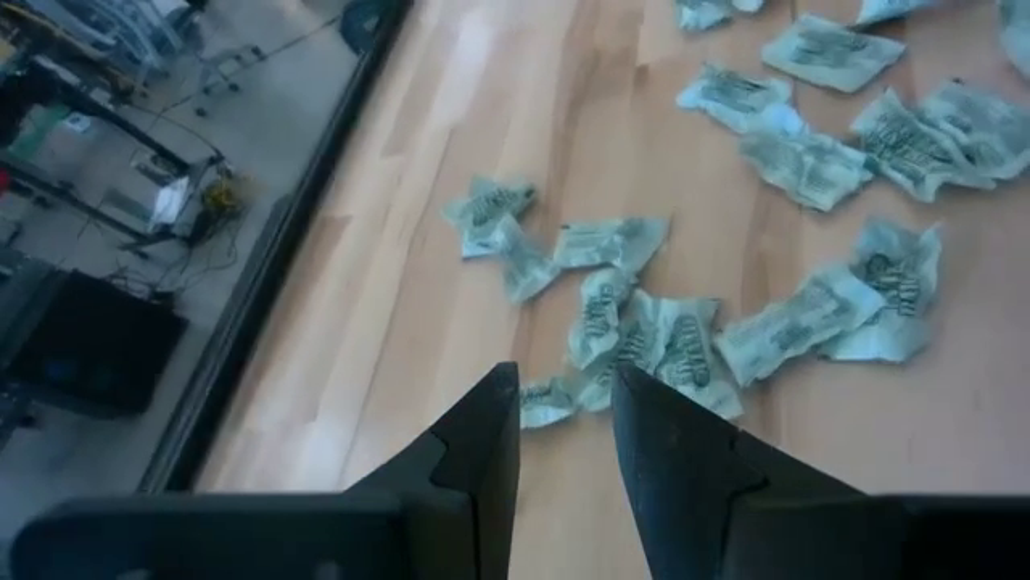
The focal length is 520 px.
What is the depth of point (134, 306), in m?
2.129
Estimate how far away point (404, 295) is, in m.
0.324
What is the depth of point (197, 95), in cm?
352.0
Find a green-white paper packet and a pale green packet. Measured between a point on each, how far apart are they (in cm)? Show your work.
Green-white paper packet: at (831, 305), depth ≈ 18.5 cm
Pale green packet: at (898, 252), depth ≈ 18.3 cm
Difference in the image plane ≈ 3.0 cm
Depth difference = 18.5 - 18.3 = 0.2 cm
Total distance = √(difference in the image plane² + depth difference²) = √(3.0² + 0.2²) = 3.0 cm
